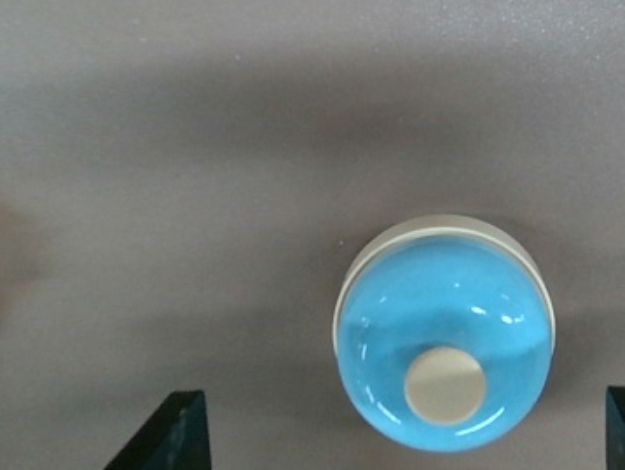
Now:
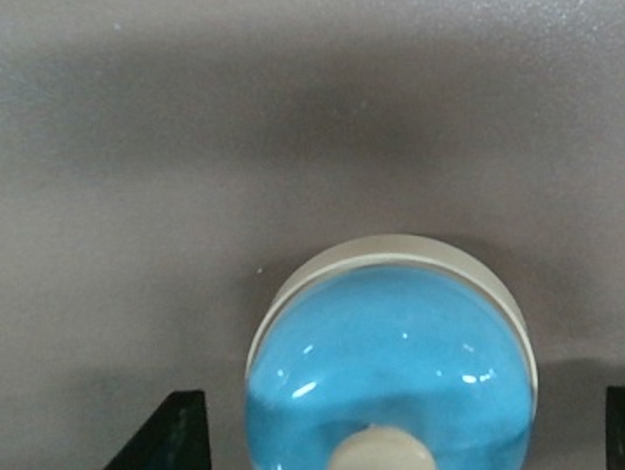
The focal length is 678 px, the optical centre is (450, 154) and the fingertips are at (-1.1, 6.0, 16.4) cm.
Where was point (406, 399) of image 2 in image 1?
[461, 330]
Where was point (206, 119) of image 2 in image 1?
[302, 127]
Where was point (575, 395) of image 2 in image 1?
[582, 340]
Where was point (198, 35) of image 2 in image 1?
[296, 63]
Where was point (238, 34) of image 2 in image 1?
[327, 62]
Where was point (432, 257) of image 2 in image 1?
[475, 230]
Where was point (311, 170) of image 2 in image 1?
[382, 165]
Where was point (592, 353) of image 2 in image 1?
[595, 306]
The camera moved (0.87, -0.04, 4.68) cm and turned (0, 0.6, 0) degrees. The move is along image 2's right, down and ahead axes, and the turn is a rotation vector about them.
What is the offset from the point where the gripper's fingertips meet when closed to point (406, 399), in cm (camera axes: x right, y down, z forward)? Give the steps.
Match in image 1: (461, 330)
Lens distortion: small
With the camera's turn undone = (461, 330) rotated by (0, -0.6, 0) degrees = (454, 330)
Parallax in y = 330 - 399 = -69 px
Pixels from centre = 330 - 154 = 176 px
Depth = (focal length * move down - pixels from centre * move ahead) / parallax = (678 * (-0.04) - 176 * 4.68) / (-69) = (-27.12 - 823.68) / (-69) = -850.8 / (-69) = 12.3 cm
Right of the camera = (x - centre x) * depth / focal length = (406 - 450) * 12.3 / 678 = -0.8 cm
Down from the camera = (y - centre y) * depth / focal length = (399 - 154) * 12.3 / 678 = 4.4 cm
Offset = (right, down, depth) - fingertips = (-0.8, 4.4, 12.3) - (-1.1, 6.0, 16.4) = (0.3, -1.6, -4.1) cm
Would closing now pinch that exact spot? no
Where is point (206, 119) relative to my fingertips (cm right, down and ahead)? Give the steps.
Match in image 1: (302, 127)
Lens distortion: small
With the camera's turn undone = (302, 127) rotated by (0, -0.6, 0) degrees = (295, 127)
Parallax in x = 295 - 206 = 89 px
Pixels from centre = 295 - 450 = -155 px
Depth = (focal length * move right - pixels from centre * move ahead) / parallax = (678 * 0.87 - (-155) * 4.68) / 89 = (589.86 - (-725.4)) / 89 = 1315.26 / 89 = 14.8 cm
Right of the camera = (x - centre x) * depth / focal length = (206 - 450) * 14.8 / 678 = -5.3 cm
Down from the camera = (y - centre y) * depth / focal length = (119 - 154) * 14.8 / 678 = -0.8 cm
Offset = (right, down, depth) - fingertips = (-5.3, -0.8, 14.8) - (-1.1, 6.0, 16.4) = (-4.2, -6.8, -1.6) cm
Would closing now pinch that exact spot? no
